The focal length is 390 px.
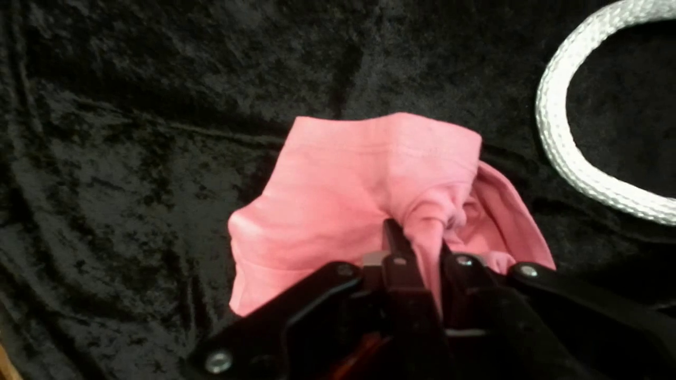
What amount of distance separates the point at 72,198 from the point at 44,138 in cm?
4.0

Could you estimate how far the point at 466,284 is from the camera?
0.11 metres

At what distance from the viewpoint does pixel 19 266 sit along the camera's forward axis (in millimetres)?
237

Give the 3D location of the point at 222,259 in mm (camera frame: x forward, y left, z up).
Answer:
(232, 70, -40)

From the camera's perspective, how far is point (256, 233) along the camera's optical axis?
18.4cm

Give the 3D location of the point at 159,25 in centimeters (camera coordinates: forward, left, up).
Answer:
(22.2, 10.3, 9.6)

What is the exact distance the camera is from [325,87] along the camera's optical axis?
21.6 cm

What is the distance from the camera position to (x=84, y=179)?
0.773 ft

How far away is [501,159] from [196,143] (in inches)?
6.77

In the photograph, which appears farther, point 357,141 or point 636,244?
point 636,244

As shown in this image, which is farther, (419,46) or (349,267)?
(419,46)

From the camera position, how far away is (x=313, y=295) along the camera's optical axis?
0.11 metres

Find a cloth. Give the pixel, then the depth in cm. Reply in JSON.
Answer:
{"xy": [338, 195], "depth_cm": 18.0}

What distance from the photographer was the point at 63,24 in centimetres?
22.8

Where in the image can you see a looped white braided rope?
(557, 121)

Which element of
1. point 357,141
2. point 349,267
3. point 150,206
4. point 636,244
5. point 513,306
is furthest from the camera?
point 150,206

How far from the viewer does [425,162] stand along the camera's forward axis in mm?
163

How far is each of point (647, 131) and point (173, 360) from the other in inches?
11.75

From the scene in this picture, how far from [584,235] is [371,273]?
0.468 feet
